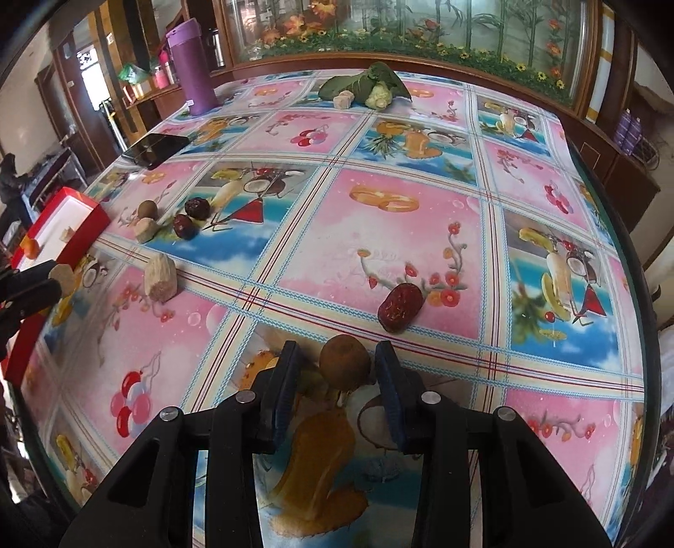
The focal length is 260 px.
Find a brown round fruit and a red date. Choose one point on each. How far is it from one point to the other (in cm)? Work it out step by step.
Brown round fruit: at (344, 361), depth: about 11.0 cm
Red date: at (399, 306), depth: about 12.5 cm
Gap in the image plane: about 3.6 cm
Depth gap = 12.5 - 11.0 = 1.5 cm
Total distance = sqrt(gap in the image plane^2 + depth gap^2) = sqrt(3.6^2 + 1.5^2) = 3.9 cm
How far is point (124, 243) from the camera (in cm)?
19.4
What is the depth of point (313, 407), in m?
0.12
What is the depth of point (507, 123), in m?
0.28
